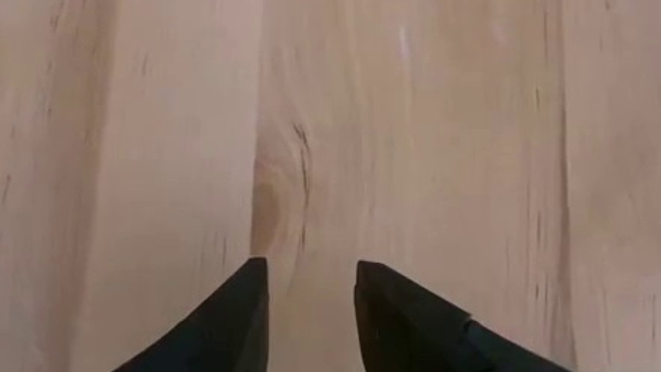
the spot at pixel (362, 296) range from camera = 100 millimetres
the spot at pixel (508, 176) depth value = 150 millimetres
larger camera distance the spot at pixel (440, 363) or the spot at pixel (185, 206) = the spot at pixel (185, 206)
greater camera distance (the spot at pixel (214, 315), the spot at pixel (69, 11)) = the spot at pixel (69, 11)
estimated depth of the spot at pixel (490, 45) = 154 millimetres
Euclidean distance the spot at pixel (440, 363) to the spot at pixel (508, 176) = 94 millimetres
